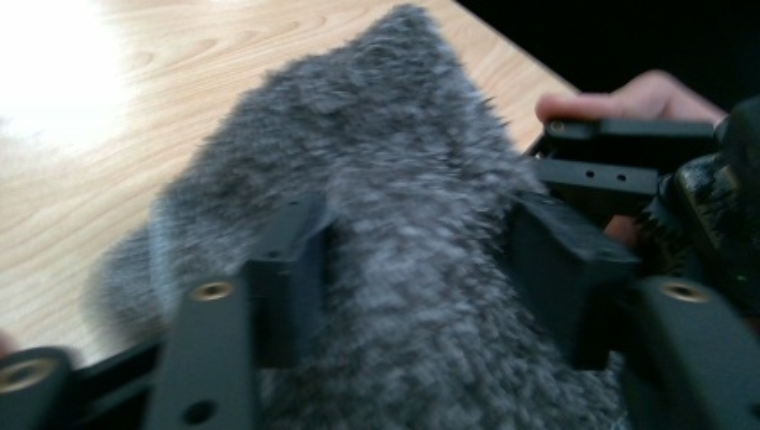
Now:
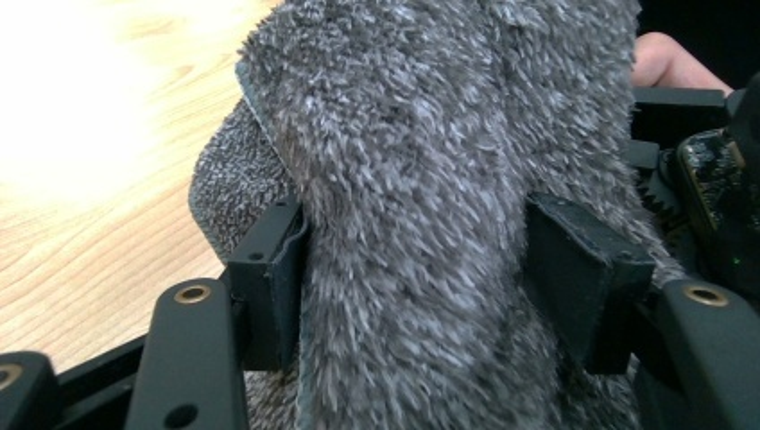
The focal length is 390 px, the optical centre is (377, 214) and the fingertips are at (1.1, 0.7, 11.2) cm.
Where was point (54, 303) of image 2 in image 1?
[59, 271]
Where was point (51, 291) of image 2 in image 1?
[56, 258]
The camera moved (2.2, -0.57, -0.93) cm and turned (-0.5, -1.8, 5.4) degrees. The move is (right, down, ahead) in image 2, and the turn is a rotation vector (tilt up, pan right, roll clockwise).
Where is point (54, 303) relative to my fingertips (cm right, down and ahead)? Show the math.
Same point in image 1: (59, 271)
Lens distortion: small
With the camera's turn undone = (59, 271) rotated by (0.5, 1.8, -5.4) degrees = (86, 295)
Parallax in x = 86 - 54 = 32 px
Pixels from centre = 86 - 377 = -291 px
Depth = (focal length × move right - pixels from centre × move ahead) / parallax = (390 × 2.2 - (-291) × (-0.93)) / 32 = (858 - 270.63) / 32 = 587.37 / 32 = 18.4 cm
Right of the camera ≈ -15.5 cm
Down from the camera ≈ 4.3 cm
Offset = (right, down, depth) - fingertips = (-15.5, 4.3, 18.4) - (1.1, 0.7, 11.2) = (-16.6, 3.6, 7.2) cm
Between the fingers? no
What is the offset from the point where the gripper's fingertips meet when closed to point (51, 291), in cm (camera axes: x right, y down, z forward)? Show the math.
Same point in image 1: (56, 258)
Lens distortion: small
With the camera's turn undone = (56, 258) rotated by (0.5, 1.8, -5.4) degrees = (82, 282)
Parallax in x = 82 - 51 = 31 px
Pixels from centre = 82 - 377 = -295 px
Depth = (focal length × move right - pixels from centre × move ahead) / parallax = (390 × 2.2 - (-295) × (-0.93)) / 31 = (858 - 274.35) / 31 = 583.65 / 31 = 18.8 cm
Right of the camera ≈ -16.0 cm
Down from the camera ≈ 3.8 cm
Offset = (right, down, depth) - fingertips = (-16.0, 3.8, 18.8) - (1.1, 0.7, 11.2) = (-17.1, 3.1, 7.6) cm
Between the fingers? no
